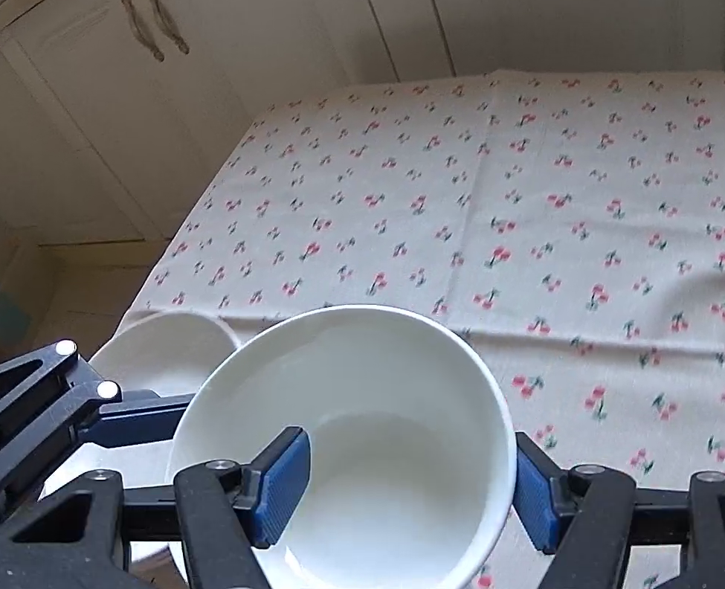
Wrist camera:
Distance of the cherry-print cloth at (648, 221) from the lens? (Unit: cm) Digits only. 33.8
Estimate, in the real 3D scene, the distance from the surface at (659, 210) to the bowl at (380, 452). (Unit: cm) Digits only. 28.7
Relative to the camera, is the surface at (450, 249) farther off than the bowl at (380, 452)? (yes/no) Yes
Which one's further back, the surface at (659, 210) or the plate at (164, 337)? plate at (164, 337)
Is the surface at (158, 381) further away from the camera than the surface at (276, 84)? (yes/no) No
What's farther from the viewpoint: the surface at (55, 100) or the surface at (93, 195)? surface at (93, 195)
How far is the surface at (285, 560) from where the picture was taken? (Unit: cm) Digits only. 15.0
